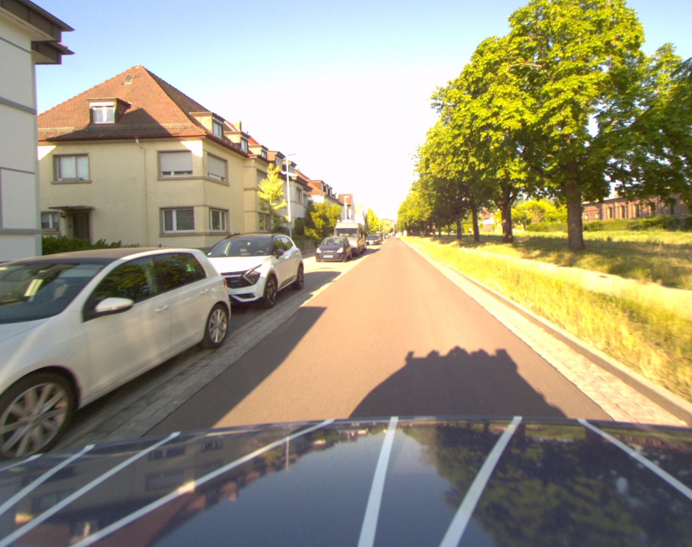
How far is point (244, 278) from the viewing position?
7640 millimetres

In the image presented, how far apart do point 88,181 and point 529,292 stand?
22702mm

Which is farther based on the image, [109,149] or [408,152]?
[408,152]

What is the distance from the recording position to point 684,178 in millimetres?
11207

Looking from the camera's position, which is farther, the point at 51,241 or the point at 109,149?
the point at 109,149

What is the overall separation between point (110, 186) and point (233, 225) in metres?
6.39

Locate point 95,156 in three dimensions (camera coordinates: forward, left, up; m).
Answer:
(20.78, 13.09, 6.27)

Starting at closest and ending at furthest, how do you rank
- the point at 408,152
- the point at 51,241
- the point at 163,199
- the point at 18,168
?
the point at 18,168 → the point at 51,241 → the point at 163,199 → the point at 408,152

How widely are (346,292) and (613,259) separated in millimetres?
8205

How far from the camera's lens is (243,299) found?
24.7 feet

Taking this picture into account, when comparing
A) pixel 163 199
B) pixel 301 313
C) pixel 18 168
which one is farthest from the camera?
pixel 163 199

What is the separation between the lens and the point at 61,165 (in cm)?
2138

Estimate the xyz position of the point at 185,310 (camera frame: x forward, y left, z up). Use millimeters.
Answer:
(4846, 1908, -428)

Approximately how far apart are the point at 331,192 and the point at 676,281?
57.7 m

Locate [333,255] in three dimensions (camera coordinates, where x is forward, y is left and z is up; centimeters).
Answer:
(2060, 55, 103)

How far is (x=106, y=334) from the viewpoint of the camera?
364cm

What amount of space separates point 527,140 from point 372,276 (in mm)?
11000

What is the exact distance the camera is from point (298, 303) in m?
9.54

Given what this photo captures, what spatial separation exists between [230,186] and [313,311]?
17.3 meters

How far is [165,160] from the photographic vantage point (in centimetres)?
2042

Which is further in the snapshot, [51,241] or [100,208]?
[100,208]

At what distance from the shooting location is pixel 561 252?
13815 mm

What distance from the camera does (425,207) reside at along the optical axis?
61.0 m
